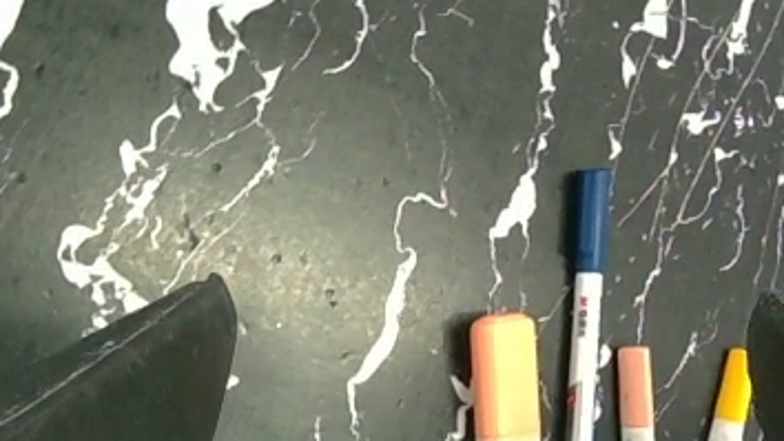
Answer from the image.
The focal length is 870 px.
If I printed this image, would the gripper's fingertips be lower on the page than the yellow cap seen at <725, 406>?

no

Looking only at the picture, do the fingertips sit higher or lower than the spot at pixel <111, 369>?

higher

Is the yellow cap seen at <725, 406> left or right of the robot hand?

right

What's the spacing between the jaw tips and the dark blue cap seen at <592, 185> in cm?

roughly 19 cm

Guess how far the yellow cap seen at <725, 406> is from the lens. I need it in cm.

roughly 36 cm

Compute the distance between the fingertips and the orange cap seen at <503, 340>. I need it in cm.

roughly 15 cm

